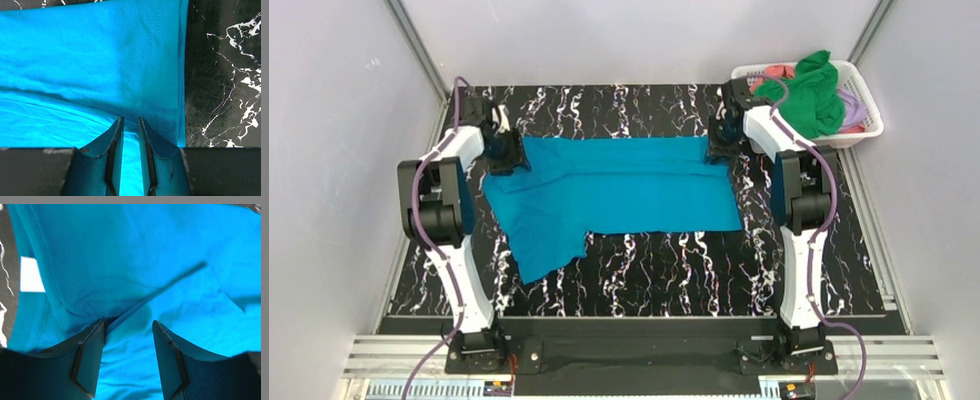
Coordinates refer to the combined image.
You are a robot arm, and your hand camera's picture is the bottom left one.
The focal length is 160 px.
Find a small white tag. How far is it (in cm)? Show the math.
Position in the image: (31, 274)
Opposite edges: (32, 258), (32, 292)
Size in pixels = 292 - 258 = 34 px
Actual size: about 2.8 cm
Depth = focal length * actual size / size in pixels = 160 * 2.8 / 34 = 13.2 cm
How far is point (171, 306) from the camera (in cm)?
17.5
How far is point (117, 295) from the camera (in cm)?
15.2
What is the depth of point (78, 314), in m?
0.15
